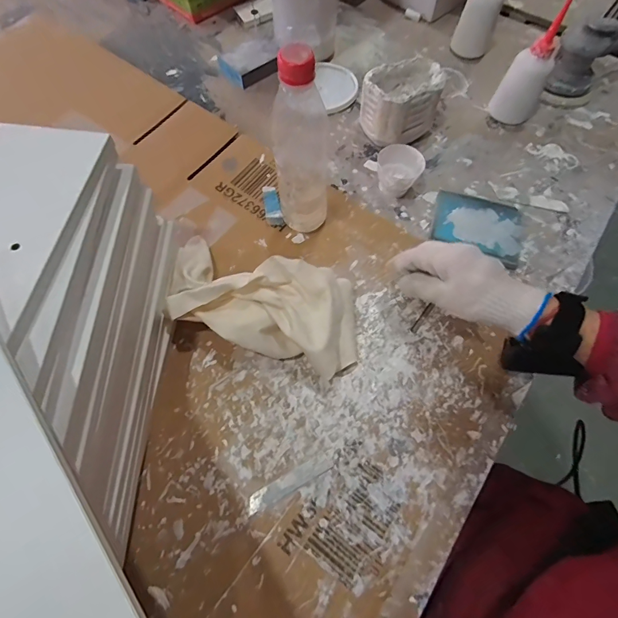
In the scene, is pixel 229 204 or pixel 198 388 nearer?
pixel 198 388

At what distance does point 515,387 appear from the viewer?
427 millimetres

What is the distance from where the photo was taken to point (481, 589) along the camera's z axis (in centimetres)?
34.0

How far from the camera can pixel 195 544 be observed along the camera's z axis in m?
0.357

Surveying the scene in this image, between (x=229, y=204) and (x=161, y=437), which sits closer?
(x=161, y=437)

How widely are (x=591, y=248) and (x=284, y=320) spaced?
0.440m

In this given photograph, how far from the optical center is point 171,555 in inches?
13.79

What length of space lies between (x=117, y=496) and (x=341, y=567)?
0.709 feet

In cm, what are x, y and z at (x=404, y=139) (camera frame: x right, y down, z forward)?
(14.6, -25.9, 56.6)

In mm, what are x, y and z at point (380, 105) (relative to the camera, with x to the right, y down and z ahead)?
(100, -283, 515)

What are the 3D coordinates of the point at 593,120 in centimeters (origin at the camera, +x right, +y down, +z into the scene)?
(47.1, -31.2, 61.4)

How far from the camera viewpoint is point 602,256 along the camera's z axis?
146.3 centimetres

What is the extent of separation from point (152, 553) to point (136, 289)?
258 mm

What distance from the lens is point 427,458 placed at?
389mm

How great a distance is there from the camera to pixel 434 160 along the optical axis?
22.54 inches

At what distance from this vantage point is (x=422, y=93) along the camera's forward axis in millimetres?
513

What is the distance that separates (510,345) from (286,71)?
33.7 cm

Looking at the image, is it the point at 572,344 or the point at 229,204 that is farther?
the point at 229,204

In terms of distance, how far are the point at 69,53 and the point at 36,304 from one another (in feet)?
1.842

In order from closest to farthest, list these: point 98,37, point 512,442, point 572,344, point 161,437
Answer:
point 572,344, point 161,437, point 98,37, point 512,442

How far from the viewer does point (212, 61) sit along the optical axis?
0.651 meters

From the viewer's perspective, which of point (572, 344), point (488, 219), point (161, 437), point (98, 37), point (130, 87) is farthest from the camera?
point (98, 37)

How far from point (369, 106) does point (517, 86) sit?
231 millimetres
